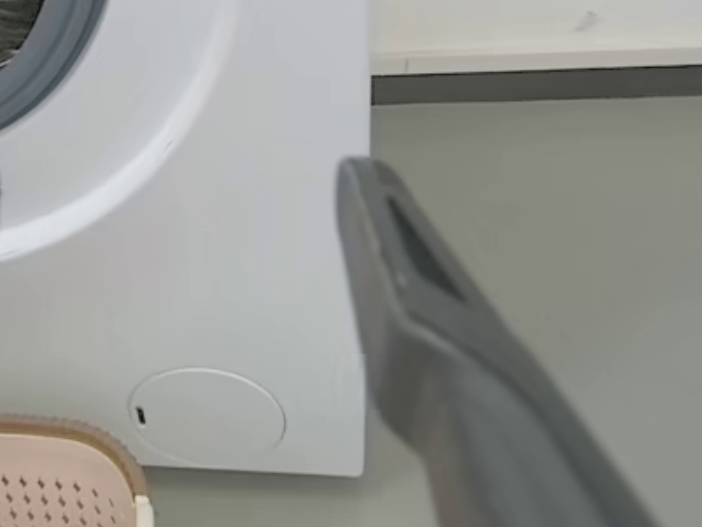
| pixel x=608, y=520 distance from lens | 0.08 m. |
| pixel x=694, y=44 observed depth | 1.13 m. |
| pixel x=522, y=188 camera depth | 1.04 m. |
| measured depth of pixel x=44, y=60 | 0.47 m. |
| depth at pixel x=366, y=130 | 0.49 m. |
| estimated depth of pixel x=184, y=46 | 0.47 m. |
